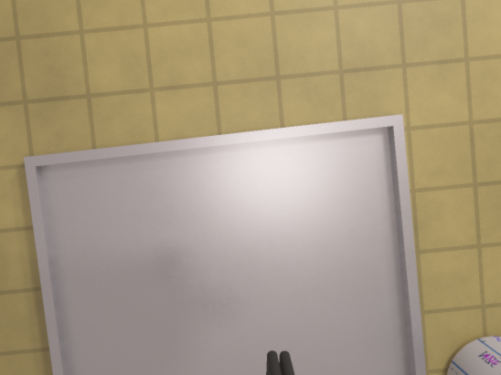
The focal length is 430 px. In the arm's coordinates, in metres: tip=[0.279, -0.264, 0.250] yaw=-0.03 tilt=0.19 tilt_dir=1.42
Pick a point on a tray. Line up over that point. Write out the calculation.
Tray: pixel (231, 255)
Spot straight below the gripper: (237, 246)
Error right in the picture: about -0.005 m
Error up in the picture: about -0.008 m
Picture right, in the arm's axes = (cos(yaw), sin(yaw)) = (cos(-0.03), sin(-0.03)) = (1.000, -0.030)
Picture up, in the arm's axes = (-sin(yaw), cos(yaw)) = (0.030, 1.000)
Move = error right * picture right + error up * picture up = -0.005 * (1.000, -0.030) + (-0.008) * (0.030, 1.000) = (-0.005, -0.008) m
New position = tip + move = (0.279, -0.264) + (-0.005, -0.008) = (0.274, -0.272) m
Distance to move = sqrt((-0.005)^2 + (-0.008)^2) = 0.009 m
Lined up before moving (within 0.02 m)? 0.009 < 0.02, so yes
